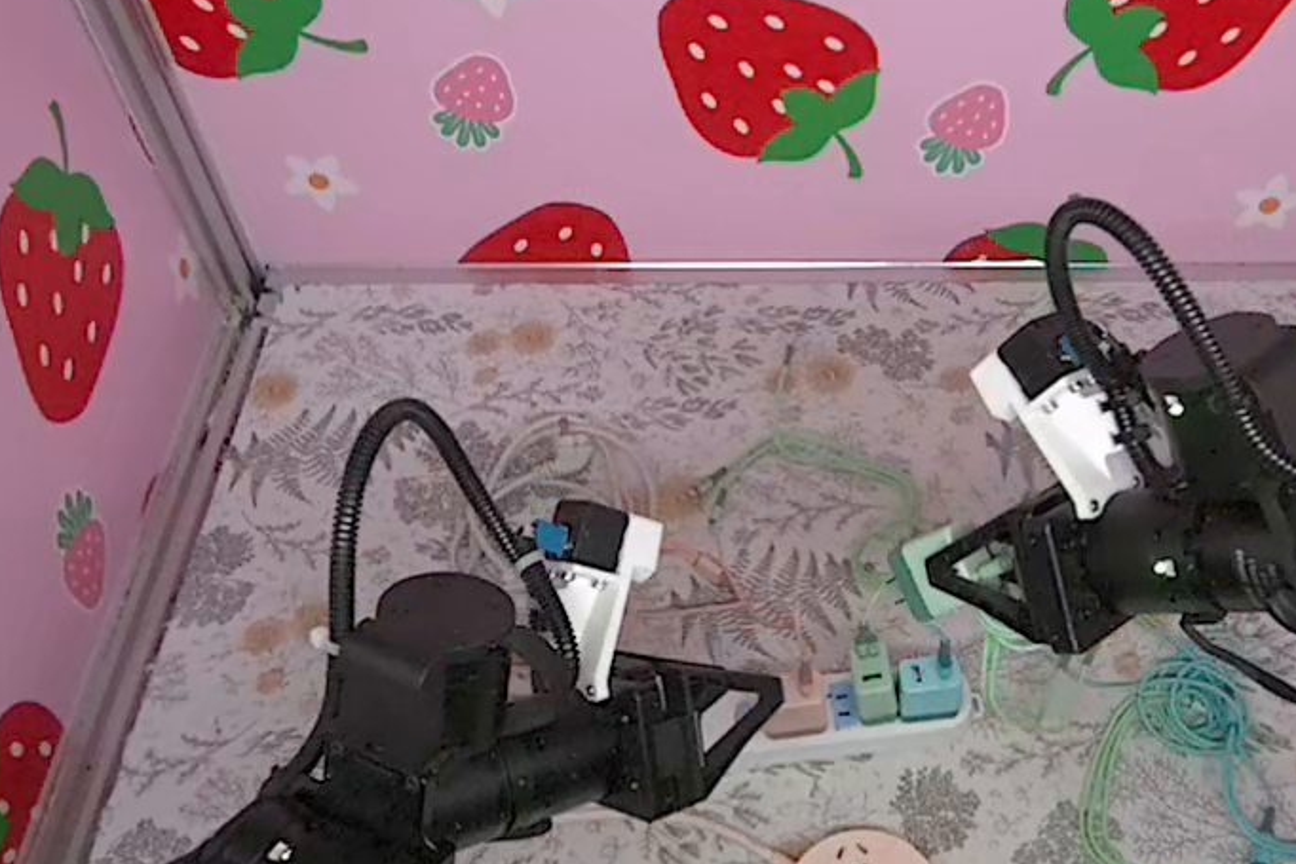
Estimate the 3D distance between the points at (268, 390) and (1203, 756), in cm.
79.8
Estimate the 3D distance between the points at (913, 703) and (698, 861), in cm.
17.4
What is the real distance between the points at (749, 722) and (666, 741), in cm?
6.3
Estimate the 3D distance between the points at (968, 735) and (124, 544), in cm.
68.1
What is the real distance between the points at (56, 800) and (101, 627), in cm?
13.7
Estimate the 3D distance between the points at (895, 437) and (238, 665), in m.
0.521
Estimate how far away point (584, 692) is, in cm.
65.7
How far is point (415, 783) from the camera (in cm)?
55.8
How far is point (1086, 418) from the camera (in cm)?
64.0
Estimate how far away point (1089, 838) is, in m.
0.909
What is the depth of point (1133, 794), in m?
0.932
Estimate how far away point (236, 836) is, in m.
0.542
